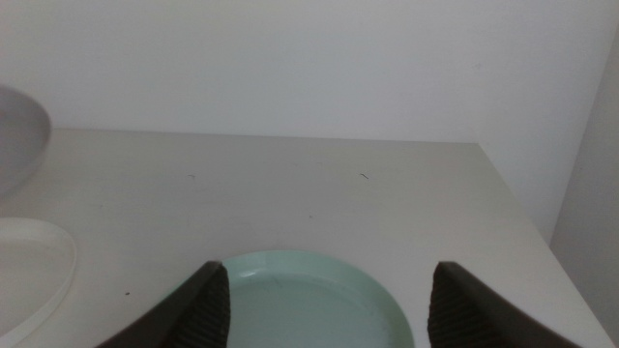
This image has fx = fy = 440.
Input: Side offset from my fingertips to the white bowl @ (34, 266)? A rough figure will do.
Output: Left 25 centimetres.
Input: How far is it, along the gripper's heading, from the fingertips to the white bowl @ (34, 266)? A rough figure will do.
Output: 23 centimetres.
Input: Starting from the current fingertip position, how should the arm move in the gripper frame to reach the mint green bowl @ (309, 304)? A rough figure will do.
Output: Left 1 centimetre, then down 14 centimetres, then forward 18 centimetres.
